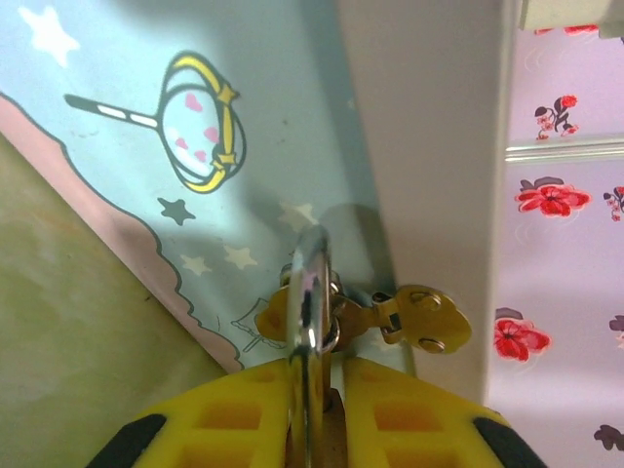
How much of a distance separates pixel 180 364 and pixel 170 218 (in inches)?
1.98

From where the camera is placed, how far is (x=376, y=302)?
0.075m

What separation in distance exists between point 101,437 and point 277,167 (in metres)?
0.070

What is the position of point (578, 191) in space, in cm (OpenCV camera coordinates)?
(49.4, -7.8, 70.3)

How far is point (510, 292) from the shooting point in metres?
0.668

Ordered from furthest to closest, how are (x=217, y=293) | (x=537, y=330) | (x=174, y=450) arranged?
(x=537, y=330) > (x=217, y=293) > (x=174, y=450)

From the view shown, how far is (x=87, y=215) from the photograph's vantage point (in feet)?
0.247

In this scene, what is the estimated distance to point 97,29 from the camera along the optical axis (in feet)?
0.161

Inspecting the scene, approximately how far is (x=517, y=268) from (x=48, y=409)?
0.740m

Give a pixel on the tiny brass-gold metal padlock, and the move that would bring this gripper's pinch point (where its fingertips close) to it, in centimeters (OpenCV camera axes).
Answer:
(429, 320), offset (2.2, -1.2, -1.9)

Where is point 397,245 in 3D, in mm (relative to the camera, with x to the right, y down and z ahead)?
(14, 2, 63)

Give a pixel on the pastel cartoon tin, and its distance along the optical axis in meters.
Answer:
(116,97), 0.056 meters

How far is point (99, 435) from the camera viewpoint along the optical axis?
8.1 cm

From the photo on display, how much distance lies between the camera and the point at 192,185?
6.6cm

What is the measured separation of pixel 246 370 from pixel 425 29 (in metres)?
0.070

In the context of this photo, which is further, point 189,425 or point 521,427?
point 521,427

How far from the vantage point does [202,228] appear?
2.87 inches

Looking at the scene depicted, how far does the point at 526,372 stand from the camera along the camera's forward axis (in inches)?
23.87

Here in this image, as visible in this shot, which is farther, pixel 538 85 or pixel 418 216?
pixel 538 85
